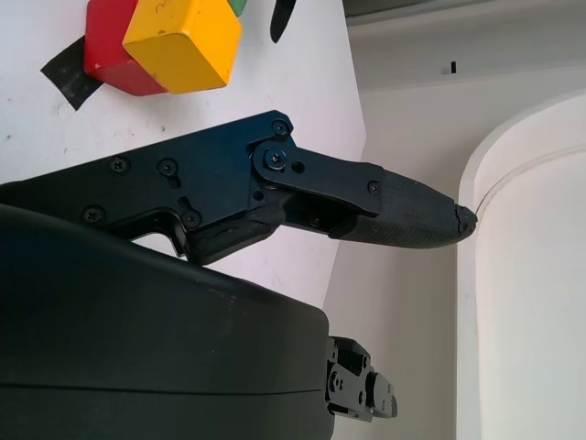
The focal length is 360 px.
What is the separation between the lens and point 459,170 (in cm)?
109.4

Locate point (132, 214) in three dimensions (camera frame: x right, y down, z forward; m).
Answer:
(-0.035, -0.001, 0.075)

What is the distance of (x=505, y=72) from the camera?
1.279 m

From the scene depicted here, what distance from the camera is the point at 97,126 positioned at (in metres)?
0.251

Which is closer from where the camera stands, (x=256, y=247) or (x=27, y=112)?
(x=27, y=112)

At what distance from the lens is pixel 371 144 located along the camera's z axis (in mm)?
1250

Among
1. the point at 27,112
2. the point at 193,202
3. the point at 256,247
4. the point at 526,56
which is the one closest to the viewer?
the point at 193,202

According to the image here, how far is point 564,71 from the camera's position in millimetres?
1204

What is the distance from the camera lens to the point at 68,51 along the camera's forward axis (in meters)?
0.229

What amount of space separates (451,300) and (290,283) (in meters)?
0.507

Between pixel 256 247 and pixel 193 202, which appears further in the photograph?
pixel 256 247

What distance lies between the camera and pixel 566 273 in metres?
0.833

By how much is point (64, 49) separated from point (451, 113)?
124.5 cm

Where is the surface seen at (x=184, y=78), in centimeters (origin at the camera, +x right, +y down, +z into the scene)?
(-7.2, -8.8, 22.2)

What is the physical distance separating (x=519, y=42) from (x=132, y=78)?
162.9 cm

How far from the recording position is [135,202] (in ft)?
0.247

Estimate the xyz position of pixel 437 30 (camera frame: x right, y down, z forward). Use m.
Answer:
(0.623, -0.866, 1.625)

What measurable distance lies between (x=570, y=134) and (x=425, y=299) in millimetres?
635

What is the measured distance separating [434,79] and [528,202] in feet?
2.039

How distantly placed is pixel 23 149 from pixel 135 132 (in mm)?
84

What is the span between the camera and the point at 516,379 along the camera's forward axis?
0.732 metres

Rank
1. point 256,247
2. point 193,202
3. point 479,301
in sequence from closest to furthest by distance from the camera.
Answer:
point 193,202 < point 256,247 < point 479,301

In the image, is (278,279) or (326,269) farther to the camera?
(326,269)
